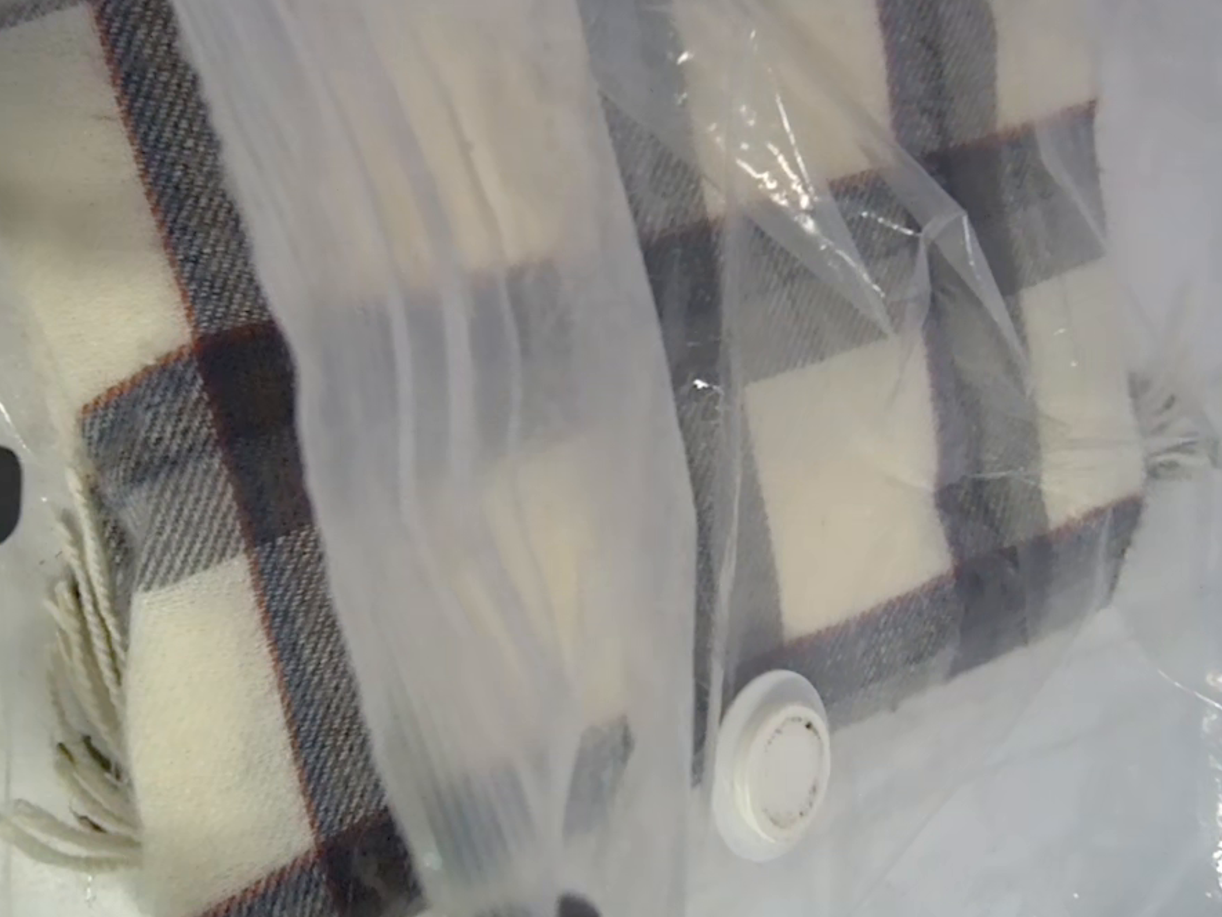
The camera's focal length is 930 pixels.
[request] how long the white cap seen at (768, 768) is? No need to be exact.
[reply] Probably 7 centimetres.
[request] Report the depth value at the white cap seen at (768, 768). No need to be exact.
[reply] I'd say 32 centimetres.
